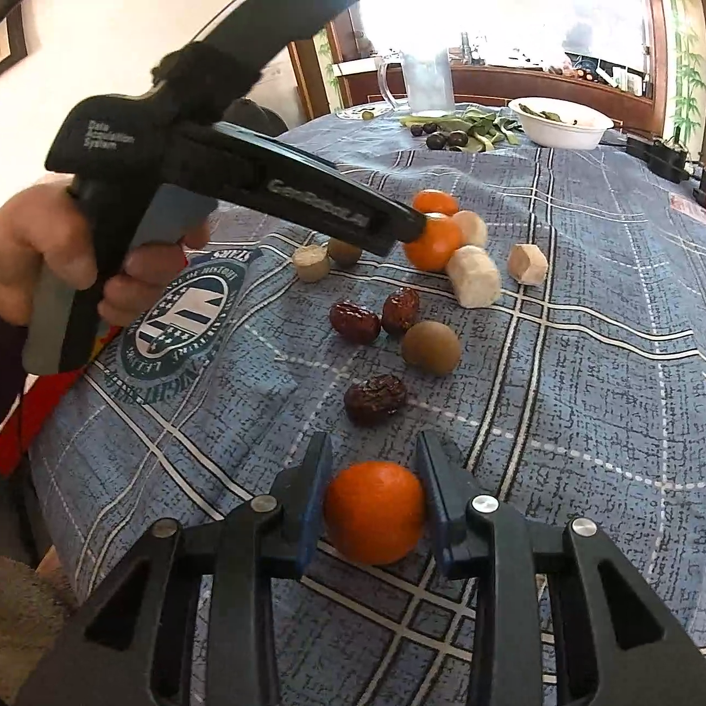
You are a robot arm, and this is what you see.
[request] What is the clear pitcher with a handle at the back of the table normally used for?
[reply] It is normally used for holding and pouring drinks.
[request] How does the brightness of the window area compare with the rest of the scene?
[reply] The window area is overexposed and appears much brighter than the rest of the scene.
[request] With the gripper opened to 61mm, will the brown kiwi at 431,346 fit between the fingers? (Y/N)
[reply] Y
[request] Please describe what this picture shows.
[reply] A gripper closes around an orange fruit on a table covered with a blue plaid cloth, while a hand holds a second gripper near other fruits and pale, cut pieces of food.
